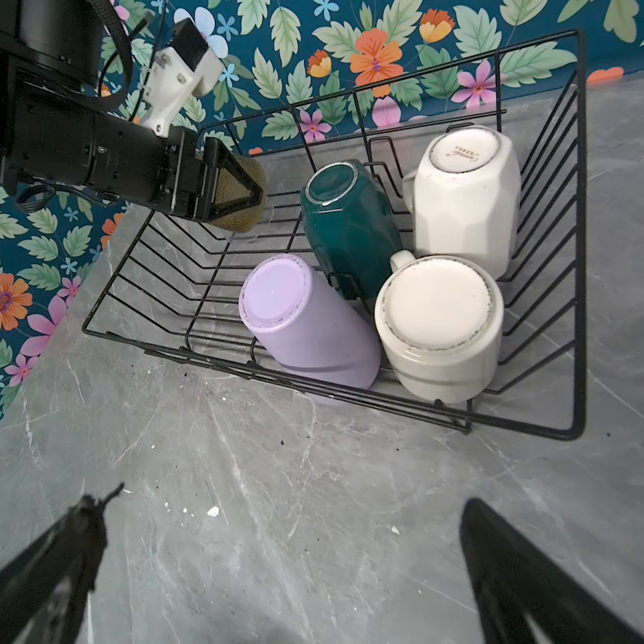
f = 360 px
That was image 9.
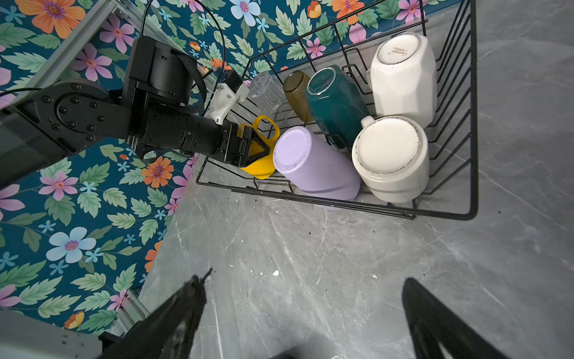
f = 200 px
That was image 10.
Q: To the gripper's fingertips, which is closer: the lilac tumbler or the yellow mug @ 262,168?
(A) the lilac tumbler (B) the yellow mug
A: A
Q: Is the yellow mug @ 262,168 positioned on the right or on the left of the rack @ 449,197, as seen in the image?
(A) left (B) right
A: A
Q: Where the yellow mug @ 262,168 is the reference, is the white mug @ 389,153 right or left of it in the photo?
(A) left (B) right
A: B
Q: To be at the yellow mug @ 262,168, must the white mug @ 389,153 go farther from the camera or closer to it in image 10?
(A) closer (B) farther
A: B
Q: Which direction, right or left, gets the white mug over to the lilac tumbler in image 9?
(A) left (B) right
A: A
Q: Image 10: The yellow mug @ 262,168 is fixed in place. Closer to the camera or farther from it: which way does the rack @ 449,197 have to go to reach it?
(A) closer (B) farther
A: B
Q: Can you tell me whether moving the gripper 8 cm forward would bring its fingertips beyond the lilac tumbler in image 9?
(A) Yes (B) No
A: B
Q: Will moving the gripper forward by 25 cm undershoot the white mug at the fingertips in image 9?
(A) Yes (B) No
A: B
